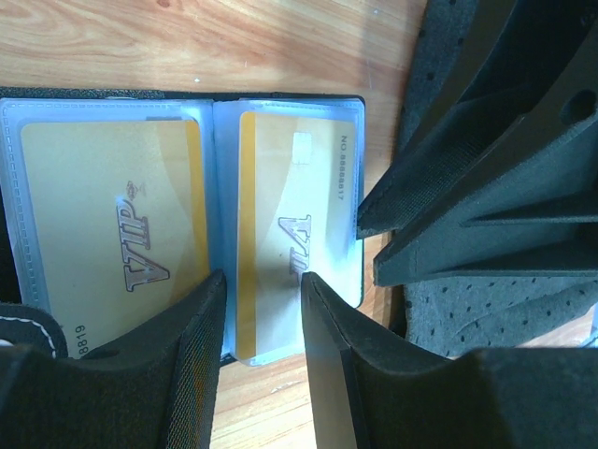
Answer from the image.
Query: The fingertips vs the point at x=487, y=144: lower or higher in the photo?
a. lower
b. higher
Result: a
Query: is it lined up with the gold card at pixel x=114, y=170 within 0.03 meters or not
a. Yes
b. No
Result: b
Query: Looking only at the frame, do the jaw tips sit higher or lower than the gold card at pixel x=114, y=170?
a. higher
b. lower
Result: b
